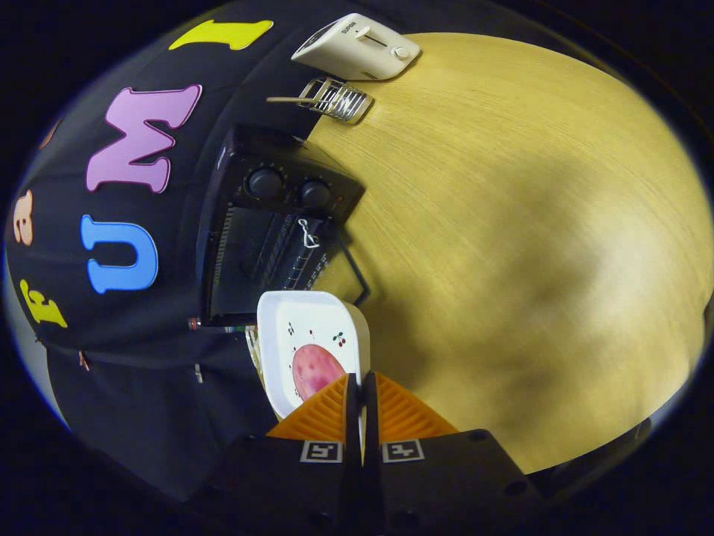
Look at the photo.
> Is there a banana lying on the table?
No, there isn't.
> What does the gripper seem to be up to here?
It seems to be picking up or setting down a white dish near the black oven.
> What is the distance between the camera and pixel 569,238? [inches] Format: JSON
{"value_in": 5.8}
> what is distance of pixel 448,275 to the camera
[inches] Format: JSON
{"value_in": 9.5}
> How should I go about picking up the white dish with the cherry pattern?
Grip it gently by the rim and keep it level so whatever is inside doesn't slide out.
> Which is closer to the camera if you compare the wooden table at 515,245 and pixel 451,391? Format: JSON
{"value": "wooden table at 515,245"}
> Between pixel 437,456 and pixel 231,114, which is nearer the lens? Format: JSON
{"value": "pixel 437,456"}
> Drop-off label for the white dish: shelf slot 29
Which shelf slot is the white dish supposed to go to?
Slot 29
